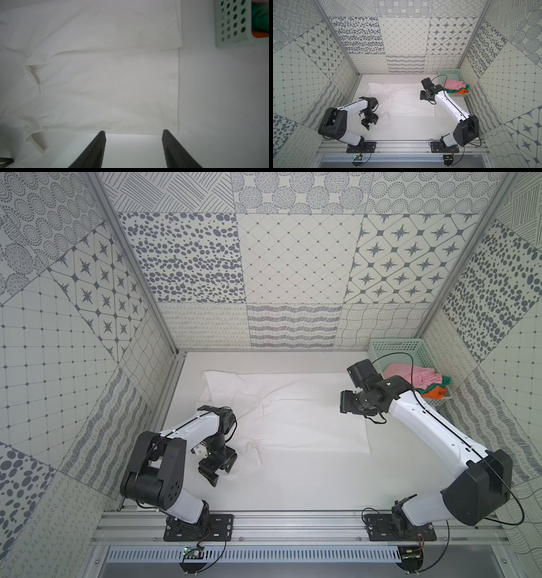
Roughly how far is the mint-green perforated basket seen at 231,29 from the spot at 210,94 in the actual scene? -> ~5.6in.
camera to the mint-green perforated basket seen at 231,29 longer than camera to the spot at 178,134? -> Nope.
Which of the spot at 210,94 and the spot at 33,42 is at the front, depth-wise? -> The spot at 210,94.
